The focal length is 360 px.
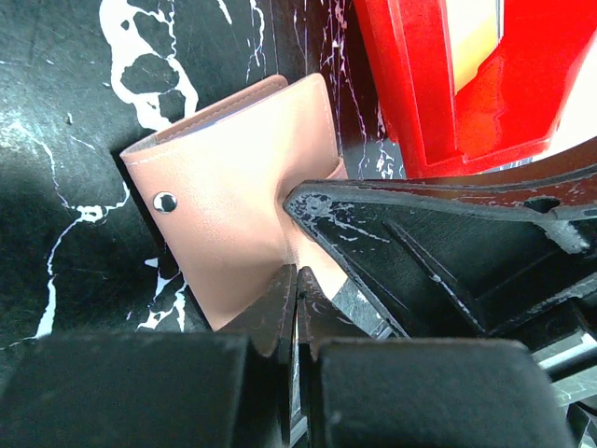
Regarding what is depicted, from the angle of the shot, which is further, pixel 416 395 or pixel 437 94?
pixel 437 94

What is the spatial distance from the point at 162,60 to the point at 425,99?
0.110 m

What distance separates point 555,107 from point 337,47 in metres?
0.117

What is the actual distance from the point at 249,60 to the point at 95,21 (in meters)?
0.052

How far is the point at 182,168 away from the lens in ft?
0.357

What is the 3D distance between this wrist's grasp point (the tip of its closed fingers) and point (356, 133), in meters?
0.085

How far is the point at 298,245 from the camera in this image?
0.151 m

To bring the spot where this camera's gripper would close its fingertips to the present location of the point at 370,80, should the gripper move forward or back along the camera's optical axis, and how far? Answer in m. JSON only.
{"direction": "forward", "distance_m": 0.039}

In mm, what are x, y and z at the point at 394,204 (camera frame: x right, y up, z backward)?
(31, 8, -121)

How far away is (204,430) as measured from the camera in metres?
0.029

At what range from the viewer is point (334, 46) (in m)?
0.162

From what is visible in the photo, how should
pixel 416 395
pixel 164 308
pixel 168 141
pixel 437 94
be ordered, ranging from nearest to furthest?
pixel 416 395
pixel 168 141
pixel 164 308
pixel 437 94

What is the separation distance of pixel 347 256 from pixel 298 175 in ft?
0.120

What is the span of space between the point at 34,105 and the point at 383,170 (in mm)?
175

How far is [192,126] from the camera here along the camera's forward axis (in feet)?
0.375

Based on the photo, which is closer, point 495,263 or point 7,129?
point 7,129

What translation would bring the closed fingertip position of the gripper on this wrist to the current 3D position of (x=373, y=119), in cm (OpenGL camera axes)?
(4.2, 7.9, -4.9)

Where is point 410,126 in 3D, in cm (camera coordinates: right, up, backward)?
(5.1, 4.7, -16.7)

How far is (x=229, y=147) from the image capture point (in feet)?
0.381

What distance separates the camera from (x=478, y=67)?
21.8 cm

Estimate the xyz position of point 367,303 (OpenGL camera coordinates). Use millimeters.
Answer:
(45, -51, -242)

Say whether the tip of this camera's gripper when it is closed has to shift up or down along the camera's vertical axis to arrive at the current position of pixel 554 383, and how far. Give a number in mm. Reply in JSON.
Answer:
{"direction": "down", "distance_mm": 26}

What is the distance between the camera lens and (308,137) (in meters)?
0.140

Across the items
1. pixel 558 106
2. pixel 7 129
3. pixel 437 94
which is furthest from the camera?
pixel 558 106

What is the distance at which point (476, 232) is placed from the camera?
11.8 centimetres

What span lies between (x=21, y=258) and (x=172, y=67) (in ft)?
0.221

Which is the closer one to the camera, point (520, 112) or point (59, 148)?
point (59, 148)
